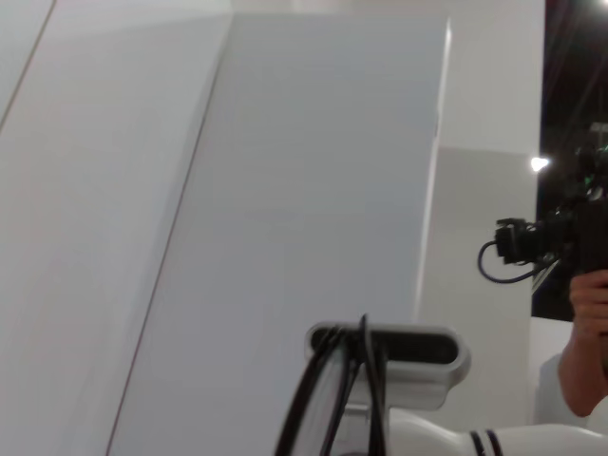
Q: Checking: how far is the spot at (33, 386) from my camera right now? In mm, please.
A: That's 624 mm.
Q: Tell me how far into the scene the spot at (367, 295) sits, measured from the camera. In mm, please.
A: 797 mm from the camera.
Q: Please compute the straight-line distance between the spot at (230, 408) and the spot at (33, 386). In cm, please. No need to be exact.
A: Somewhere around 25 cm.
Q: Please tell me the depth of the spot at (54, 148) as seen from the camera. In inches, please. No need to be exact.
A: Estimated at 24 in.
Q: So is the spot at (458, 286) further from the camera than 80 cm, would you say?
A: Yes
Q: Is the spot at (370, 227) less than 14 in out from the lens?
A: No
